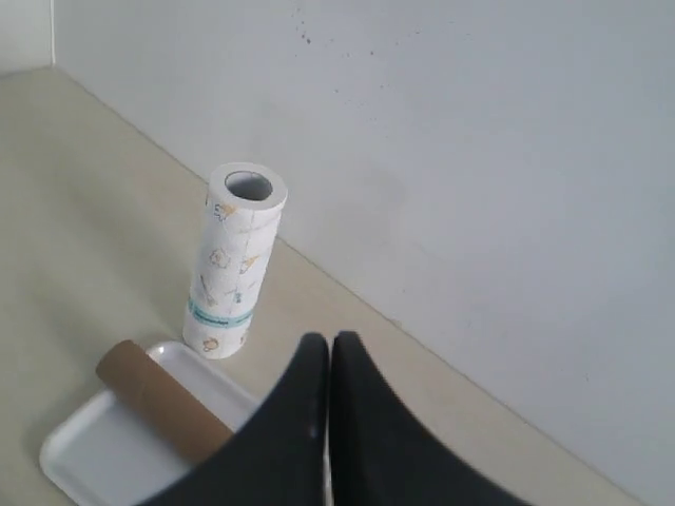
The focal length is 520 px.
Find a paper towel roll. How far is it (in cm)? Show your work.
Location: (247, 194)
Opposite edges: (199, 255), (266, 267)
Span in the image = √((266 − 199)² + (267 − 255)²) = 68 px
True span ≈ 7.5 cm
Distance = focal length × true span / span in the image = 520 × 7.5 / 68 = 57.4 cm
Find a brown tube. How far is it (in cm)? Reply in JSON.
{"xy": [139, 382], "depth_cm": 56.3}
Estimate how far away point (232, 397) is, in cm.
62.9
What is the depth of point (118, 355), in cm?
57.7
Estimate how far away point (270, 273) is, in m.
0.801
